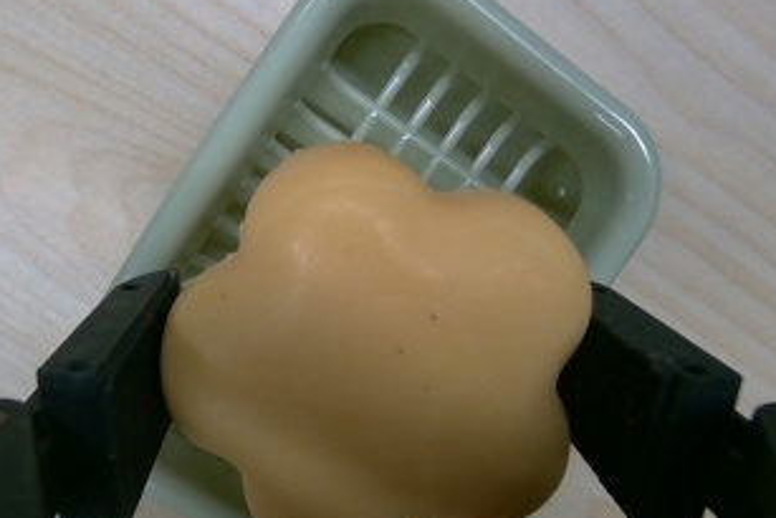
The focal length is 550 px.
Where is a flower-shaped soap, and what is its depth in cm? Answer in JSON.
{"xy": [370, 342], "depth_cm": 7.2}
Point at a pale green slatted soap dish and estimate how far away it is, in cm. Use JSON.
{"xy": [400, 66], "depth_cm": 12.3}
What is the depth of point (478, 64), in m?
0.118
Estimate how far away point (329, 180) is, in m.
0.073
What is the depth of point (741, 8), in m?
0.144
